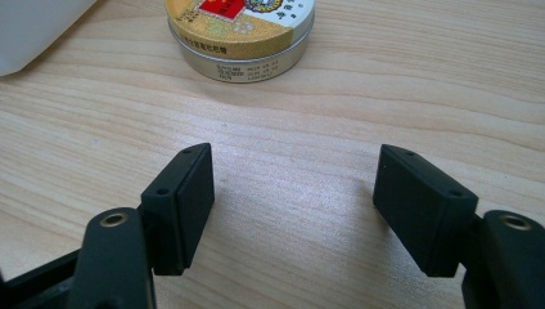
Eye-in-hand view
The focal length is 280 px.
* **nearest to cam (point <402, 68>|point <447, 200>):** point <447, 200>
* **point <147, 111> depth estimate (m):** 0.127
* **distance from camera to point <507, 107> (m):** 0.130
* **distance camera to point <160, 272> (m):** 0.068
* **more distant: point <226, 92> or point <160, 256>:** point <226, 92>
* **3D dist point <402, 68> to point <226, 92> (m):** 0.089
